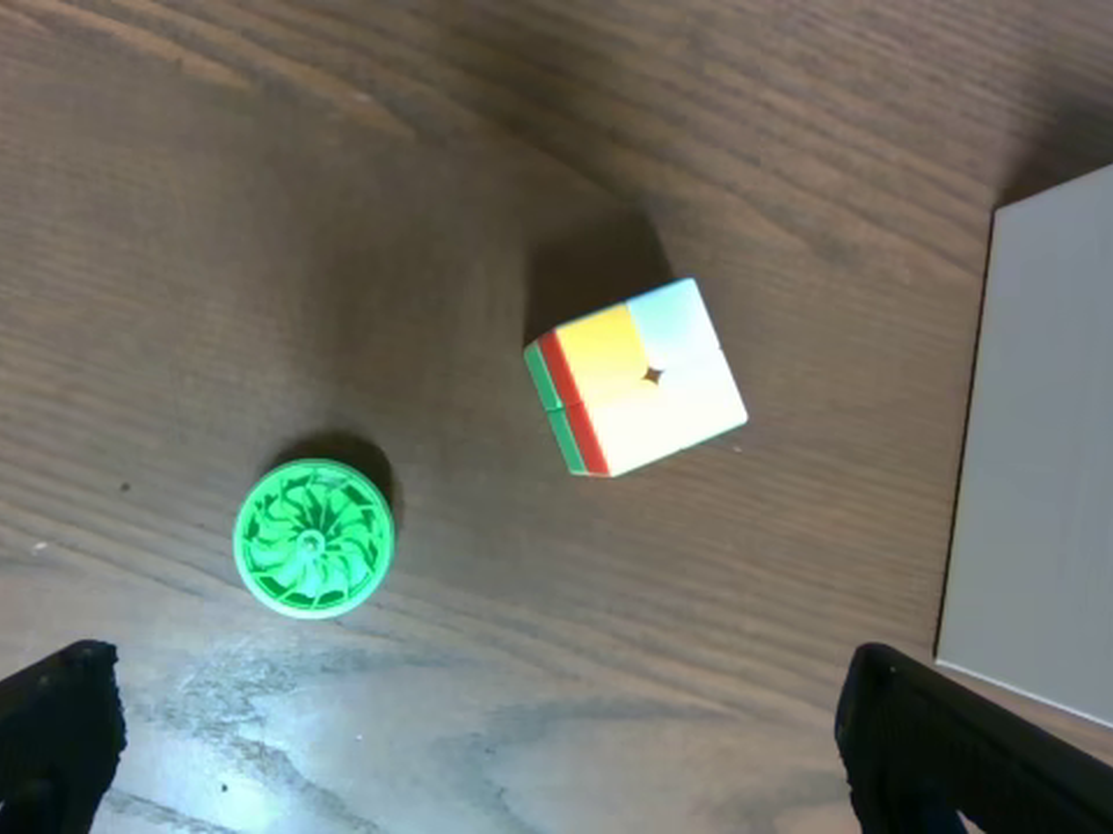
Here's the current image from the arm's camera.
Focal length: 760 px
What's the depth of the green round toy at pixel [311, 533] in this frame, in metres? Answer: 0.241 m.
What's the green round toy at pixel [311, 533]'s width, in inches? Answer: 2.0 in.
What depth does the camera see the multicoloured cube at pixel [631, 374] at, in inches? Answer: 9.1 in.
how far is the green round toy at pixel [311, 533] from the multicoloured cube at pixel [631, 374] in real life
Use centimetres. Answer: 11.3 cm.
